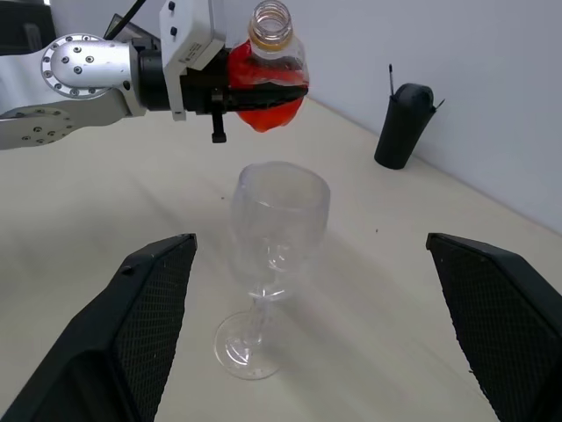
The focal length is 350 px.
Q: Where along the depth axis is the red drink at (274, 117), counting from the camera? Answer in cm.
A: 30.9 cm
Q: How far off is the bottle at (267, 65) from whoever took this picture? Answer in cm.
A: 25.6 cm
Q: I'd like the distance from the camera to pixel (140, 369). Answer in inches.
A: 2.6 in
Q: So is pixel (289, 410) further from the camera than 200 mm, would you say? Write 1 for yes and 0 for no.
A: 1
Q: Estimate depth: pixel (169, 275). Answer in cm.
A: 8.3 cm
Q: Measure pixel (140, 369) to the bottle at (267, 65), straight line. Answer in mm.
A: 236 mm
